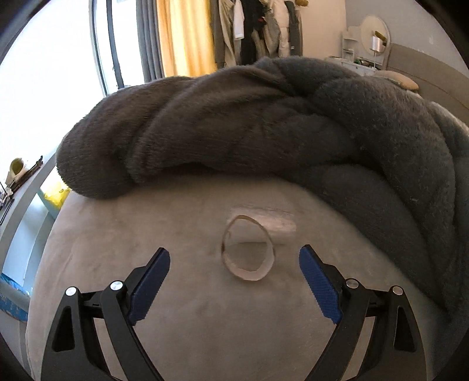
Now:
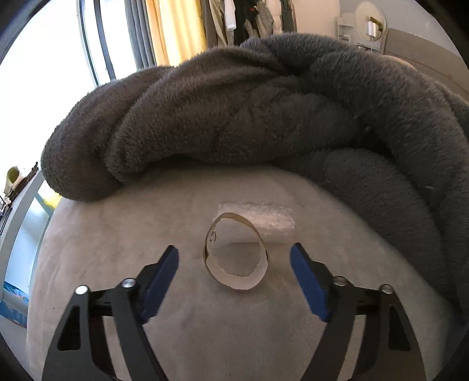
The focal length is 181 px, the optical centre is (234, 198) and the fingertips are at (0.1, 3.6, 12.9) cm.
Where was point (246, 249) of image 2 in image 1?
[253, 247]
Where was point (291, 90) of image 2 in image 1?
[297, 110]
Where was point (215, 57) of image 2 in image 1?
[232, 75]
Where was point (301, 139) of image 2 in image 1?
[304, 155]
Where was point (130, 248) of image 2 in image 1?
[145, 244]
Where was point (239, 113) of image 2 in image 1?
[252, 129]
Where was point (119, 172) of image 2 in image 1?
[139, 174]
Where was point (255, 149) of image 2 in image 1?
[264, 162]
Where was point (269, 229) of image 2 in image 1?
[275, 230]
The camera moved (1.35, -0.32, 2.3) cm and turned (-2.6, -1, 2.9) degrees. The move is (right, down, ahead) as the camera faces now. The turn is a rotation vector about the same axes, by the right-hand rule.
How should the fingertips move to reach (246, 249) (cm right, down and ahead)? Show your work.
Match in image 1: (253, 247)
Lens distortion: too large to triangulate
Depth by eye ≈ 14.4 cm
Right of the camera ≈ 0.9 cm
Down from the camera ≈ 4.2 cm
From the fingertips = (right, down, depth) − fingertips = (0.9, 4.2, 14.4) − (0.1, 3.6, 12.9) = (0.8, 0.6, 1.5) cm
Would the fingertips close on that exact spot? maybe
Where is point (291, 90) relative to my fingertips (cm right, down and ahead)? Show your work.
Match in image 1: (297, 110)
Lens distortion: too large to triangulate
Depth by eye ≈ 16.1 cm
Right of the camera ≈ 6.0 cm
Down from the camera ≈ -11.5 cm
From the fingertips = (right, down, depth) − fingertips = (6.0, -11.5, 16.1) − (0.1, 3.6, 12.9) = (5.9, -15.1, 3.2) cm
Would the fingertips close on that exact spot? no
